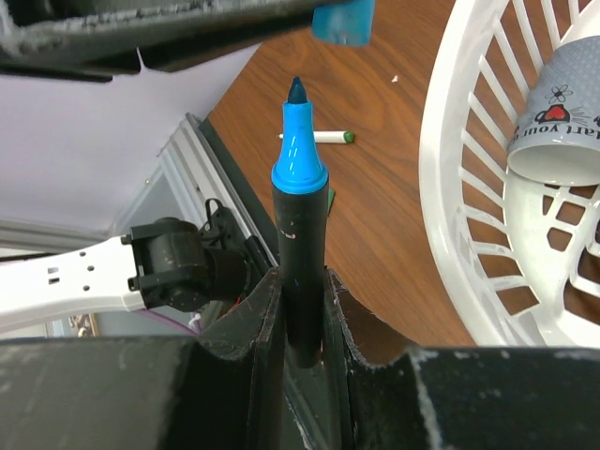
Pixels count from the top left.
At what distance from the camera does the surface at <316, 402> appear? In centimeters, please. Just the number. 38.9
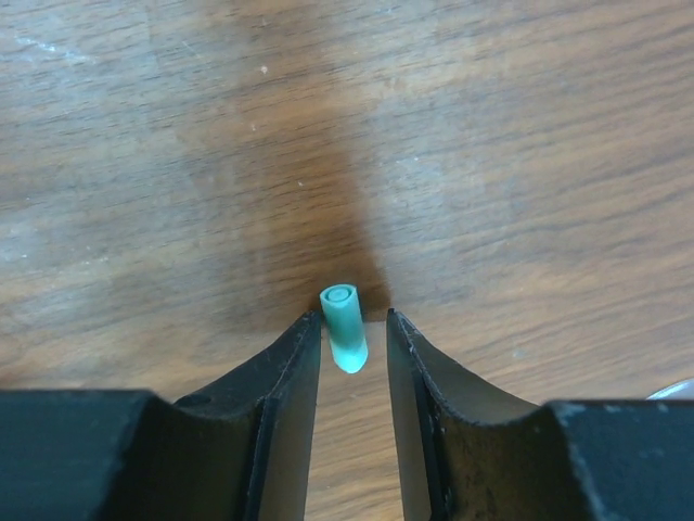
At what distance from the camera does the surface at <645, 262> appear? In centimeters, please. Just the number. 16.4
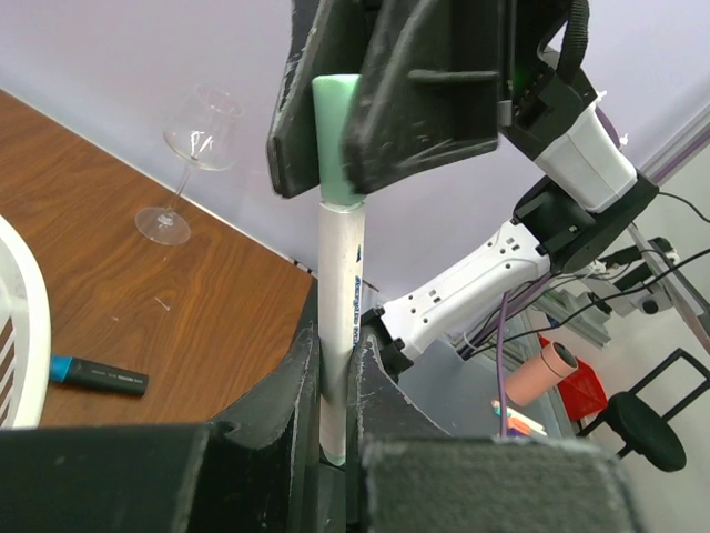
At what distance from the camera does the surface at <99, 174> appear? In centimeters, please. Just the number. 64.2
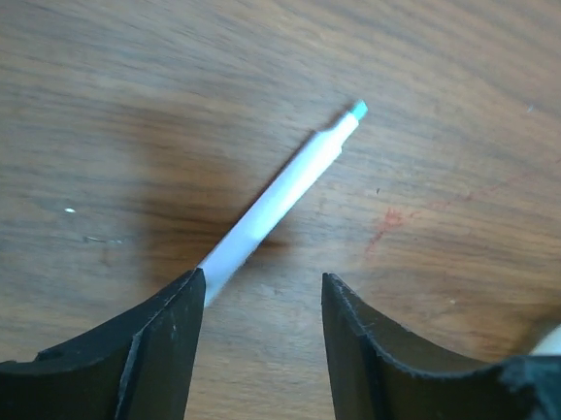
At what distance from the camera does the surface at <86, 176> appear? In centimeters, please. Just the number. 14.4
